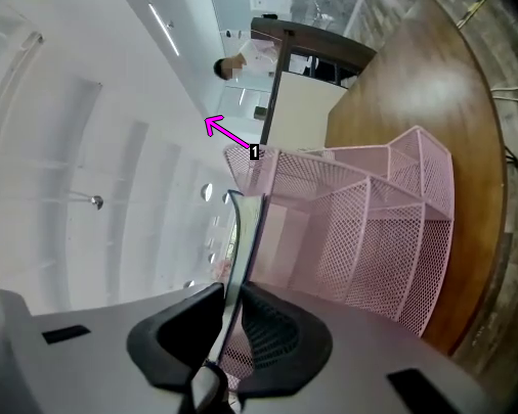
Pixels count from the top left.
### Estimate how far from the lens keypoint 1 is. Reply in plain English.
Seen from the camera, keypoint 1 lies at a depth of 259.2 cm.

